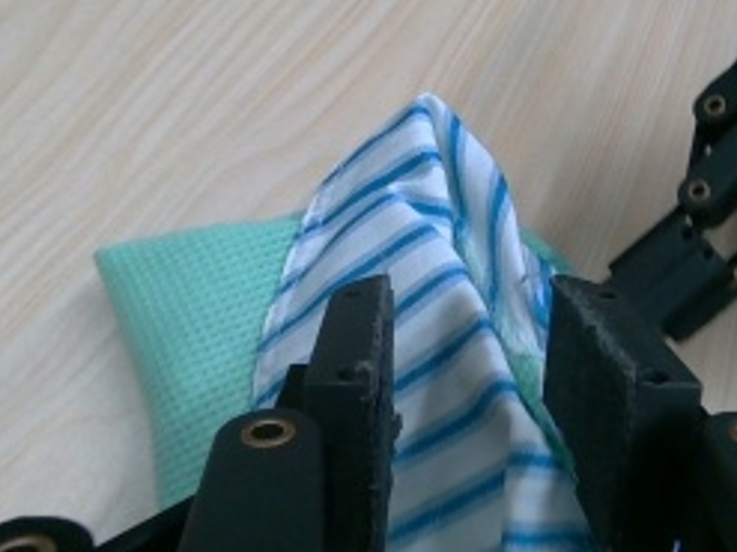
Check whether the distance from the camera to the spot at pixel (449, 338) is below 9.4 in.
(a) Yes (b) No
(a) Yes

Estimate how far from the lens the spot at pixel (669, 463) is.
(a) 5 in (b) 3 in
(b) 3 in

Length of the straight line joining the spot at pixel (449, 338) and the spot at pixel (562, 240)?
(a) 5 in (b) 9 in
(a) 5 in

